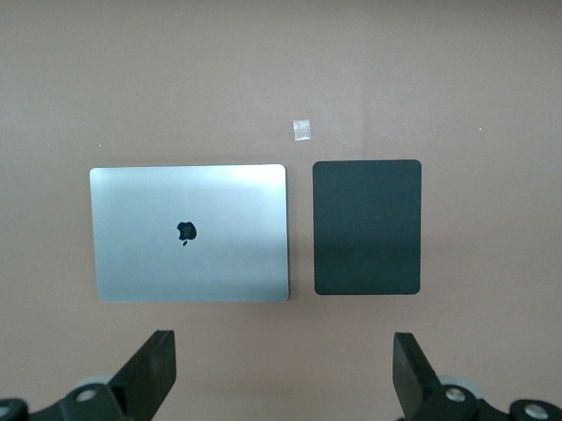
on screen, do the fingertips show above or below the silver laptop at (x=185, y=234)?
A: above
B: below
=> B
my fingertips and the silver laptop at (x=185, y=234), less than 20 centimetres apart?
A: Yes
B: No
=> B
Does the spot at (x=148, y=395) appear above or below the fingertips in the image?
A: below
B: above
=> A
